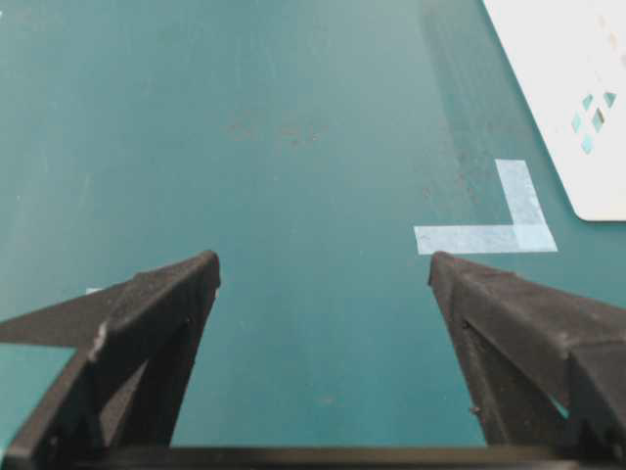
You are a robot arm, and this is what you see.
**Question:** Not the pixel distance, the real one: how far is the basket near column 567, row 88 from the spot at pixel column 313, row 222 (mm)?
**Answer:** 174

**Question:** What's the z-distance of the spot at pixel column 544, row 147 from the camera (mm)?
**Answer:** 376

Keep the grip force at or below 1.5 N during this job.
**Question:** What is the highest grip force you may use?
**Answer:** The highest grip force I may use is 1.5 N.

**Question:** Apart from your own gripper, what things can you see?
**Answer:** I can see a teal surface, pieces of whitish tape, and part of a white plastic item with diamond-shaped holes.

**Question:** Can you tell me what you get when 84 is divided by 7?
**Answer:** 84 divided by 7 is 12.

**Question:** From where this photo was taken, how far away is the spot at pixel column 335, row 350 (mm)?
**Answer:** 279

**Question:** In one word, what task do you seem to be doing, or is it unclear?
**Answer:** Unclear

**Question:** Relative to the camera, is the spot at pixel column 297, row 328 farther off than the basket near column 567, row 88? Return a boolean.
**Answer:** false

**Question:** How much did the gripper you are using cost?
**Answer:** Can't tell from the photo.

